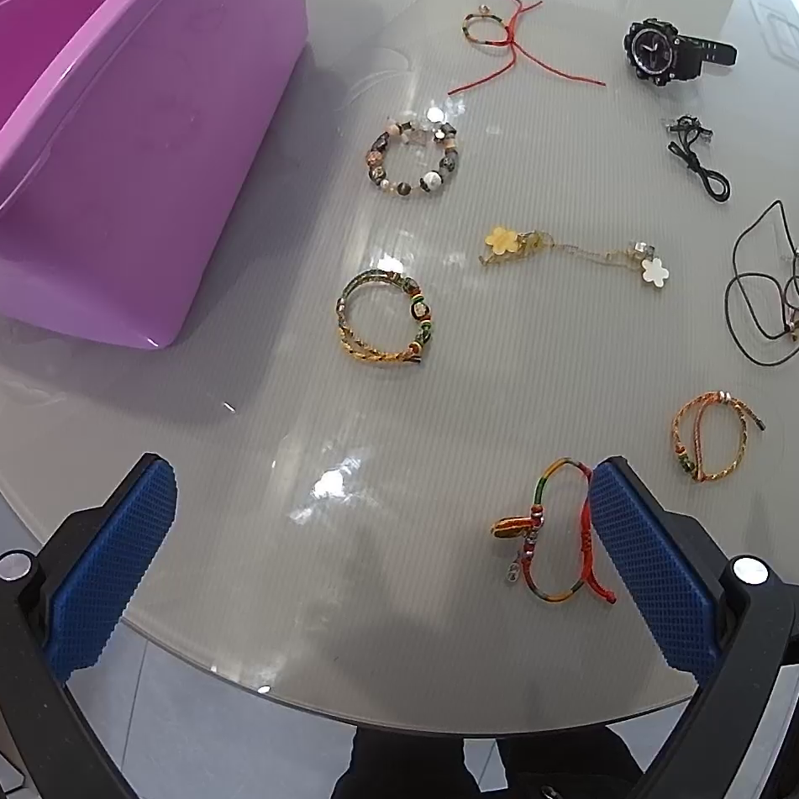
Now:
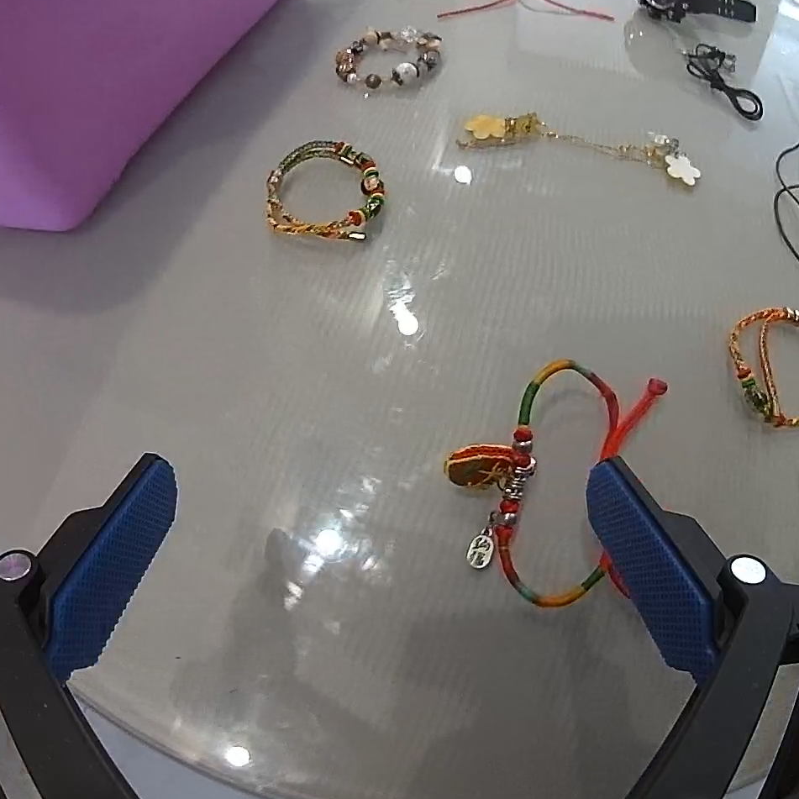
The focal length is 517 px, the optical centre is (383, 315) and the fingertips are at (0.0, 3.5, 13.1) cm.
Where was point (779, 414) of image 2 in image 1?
[702, 474]
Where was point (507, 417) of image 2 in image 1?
[525, 496]
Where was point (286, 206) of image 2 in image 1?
[356, 332]
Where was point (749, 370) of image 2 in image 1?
[683, 446]
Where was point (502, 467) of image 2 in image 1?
[525, 530]
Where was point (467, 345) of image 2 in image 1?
[496, 445]
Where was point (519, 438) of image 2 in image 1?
[534, 511]
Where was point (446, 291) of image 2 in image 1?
[480, 401]
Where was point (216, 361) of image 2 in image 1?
[324, 466]
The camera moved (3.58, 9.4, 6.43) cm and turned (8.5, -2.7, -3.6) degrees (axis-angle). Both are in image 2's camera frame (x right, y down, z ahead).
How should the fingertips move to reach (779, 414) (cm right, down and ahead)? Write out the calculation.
Same point in image 1: (702, 474)
Lens distortion: too large to triangulate
Depth ≈ 13.9 cm
Right of the camera ≈ 13.8 cm
Down from the camera ≈ 3.5 cm
Offset = (right, down, depth) - fingertips = (13.8, 3.5, 13.9) - (0.0, 3.5, 13.1) = (13.8, 0.0, 0.8) cm
Would the fingertips close on that exact spot? no
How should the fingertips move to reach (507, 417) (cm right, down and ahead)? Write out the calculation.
Same point in image 1: (525, 496)
Lens distortion: too large to triangulate
Depth ≈ 15.7 cm
Right of the camera ≈ 3.9 cm
Down from the camera ≈ 3.2 cm
Offset = (right, down, depth) - fingertips = (3.9, 3.2, 15.7) - (0.0, 3.5, 13.1) = (3.9, -0.3, 2.6) cm
Would the fingertips close on that exact spot? no
